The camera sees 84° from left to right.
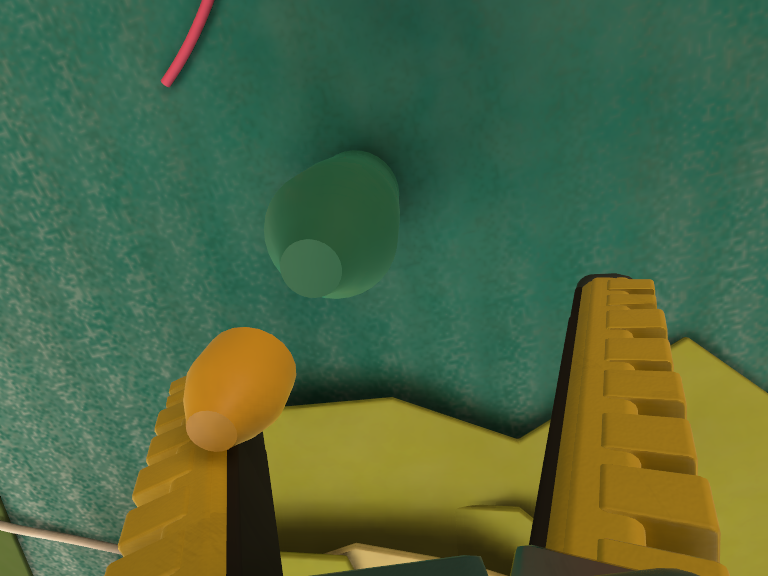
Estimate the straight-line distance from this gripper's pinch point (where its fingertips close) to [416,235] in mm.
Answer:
182

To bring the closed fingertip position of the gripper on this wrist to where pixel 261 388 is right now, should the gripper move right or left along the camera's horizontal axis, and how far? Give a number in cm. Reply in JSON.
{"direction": "left", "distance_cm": 3.2}

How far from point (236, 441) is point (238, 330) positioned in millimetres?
25

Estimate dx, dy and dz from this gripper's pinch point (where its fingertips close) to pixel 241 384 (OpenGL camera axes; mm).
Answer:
(-35, 3, 53)

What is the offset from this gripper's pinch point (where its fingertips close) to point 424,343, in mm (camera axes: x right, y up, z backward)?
(26, -22, -205)

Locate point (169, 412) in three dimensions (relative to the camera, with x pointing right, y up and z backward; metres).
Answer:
(-0.057, -0.033, -0.114)

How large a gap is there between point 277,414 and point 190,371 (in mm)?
20

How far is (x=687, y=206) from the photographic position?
0.290 metres

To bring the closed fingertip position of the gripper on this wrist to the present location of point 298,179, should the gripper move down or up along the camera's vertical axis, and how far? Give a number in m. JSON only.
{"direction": "up", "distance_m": 0.070}

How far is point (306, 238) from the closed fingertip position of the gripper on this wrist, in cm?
5.8

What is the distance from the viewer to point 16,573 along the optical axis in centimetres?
48.6

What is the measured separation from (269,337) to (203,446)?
1.01 inches

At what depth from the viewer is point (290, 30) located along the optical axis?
0.263 meters

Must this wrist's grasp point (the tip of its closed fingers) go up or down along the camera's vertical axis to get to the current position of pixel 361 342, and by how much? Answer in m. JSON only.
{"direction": "down", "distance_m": 0.022}

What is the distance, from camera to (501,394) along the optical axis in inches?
14.12

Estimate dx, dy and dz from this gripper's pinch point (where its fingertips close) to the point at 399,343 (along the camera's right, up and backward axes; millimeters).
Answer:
(6, -23, -207)

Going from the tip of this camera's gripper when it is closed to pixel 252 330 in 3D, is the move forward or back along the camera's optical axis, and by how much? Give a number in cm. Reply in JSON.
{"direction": "back", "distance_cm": 4.1}

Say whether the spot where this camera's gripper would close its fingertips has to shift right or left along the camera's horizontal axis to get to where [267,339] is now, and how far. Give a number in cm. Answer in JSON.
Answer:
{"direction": "left", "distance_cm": 3.3}

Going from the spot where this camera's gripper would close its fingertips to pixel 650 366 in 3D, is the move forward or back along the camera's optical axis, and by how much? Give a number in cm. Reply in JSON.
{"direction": "back", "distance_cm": 5.6}

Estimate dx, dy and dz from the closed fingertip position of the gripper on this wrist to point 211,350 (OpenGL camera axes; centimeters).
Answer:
(-4.3, 0.9, 4.8)
